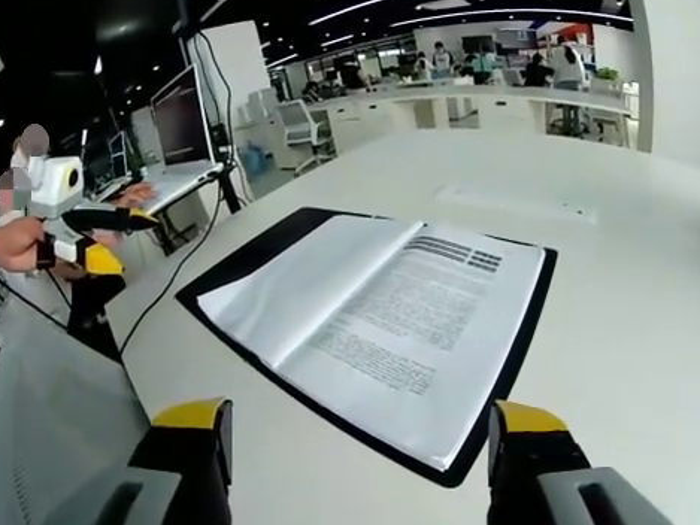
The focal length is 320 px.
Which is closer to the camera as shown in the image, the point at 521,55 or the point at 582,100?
the point at 582,100

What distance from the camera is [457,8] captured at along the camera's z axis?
13.804 ft

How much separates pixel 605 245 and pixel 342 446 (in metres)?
0.42

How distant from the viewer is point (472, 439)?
19.2 cm

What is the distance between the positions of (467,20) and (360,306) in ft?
21.40

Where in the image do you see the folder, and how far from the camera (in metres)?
(372,310), 0.328 metres

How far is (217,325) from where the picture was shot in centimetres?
37.3

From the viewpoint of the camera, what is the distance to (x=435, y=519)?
0.15 metres

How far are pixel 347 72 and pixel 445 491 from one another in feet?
18.14

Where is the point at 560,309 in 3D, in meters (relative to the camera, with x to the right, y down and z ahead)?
(0.219, 0.048, 0.273)

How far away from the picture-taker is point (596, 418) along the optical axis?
6.65 inches

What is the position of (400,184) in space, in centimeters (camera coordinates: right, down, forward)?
(10.8, -16.7, 65.3)

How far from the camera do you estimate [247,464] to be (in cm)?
21.3

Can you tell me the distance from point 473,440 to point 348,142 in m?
3.11

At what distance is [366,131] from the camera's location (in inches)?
109.49

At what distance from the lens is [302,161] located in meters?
3.58

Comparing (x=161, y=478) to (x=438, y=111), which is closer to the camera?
(x=161, y=478)

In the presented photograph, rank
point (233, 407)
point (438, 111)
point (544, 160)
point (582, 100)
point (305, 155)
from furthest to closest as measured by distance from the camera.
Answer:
point (305, 155), point (438, 111), point (582, 100), point (544, 160), point (233, 407)
